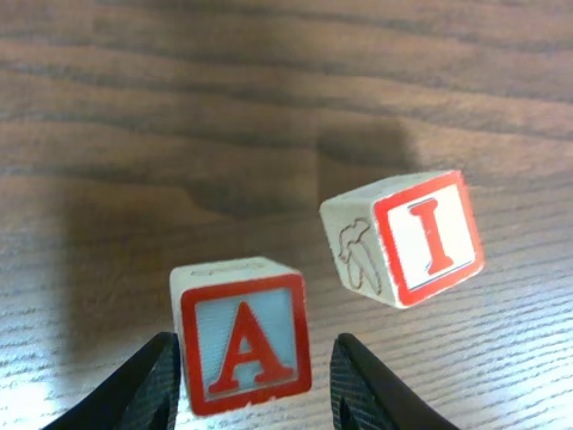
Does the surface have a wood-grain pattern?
Yes, it does.
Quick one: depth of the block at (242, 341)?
It's about 0.083 meters away.
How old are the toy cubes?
The photo doesn't show how old they are.
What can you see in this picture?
Two white cubes with red letters and red borders sit on a brown wood-grain surface, with dark gripper fingers at the bottom edge.
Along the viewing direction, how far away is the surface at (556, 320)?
The surface at (556, 320) sits about 0.167 meters away.
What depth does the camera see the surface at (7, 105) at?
0.094 meters from the camera.
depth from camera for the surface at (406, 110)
0.139 meters from the camera.
